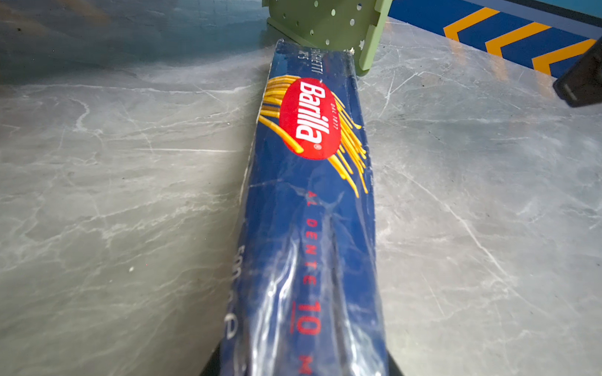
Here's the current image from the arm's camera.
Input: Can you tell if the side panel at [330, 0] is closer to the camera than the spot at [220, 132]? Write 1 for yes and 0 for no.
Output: 0
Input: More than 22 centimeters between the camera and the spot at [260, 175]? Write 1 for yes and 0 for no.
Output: 0
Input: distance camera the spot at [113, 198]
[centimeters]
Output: approx. 13.8 centimeters
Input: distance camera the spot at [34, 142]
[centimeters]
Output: approx. 15.3 centimeters
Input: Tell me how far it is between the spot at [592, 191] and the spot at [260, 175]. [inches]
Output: approx. 11.3 inches
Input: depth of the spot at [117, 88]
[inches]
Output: approx. 7.9 inches
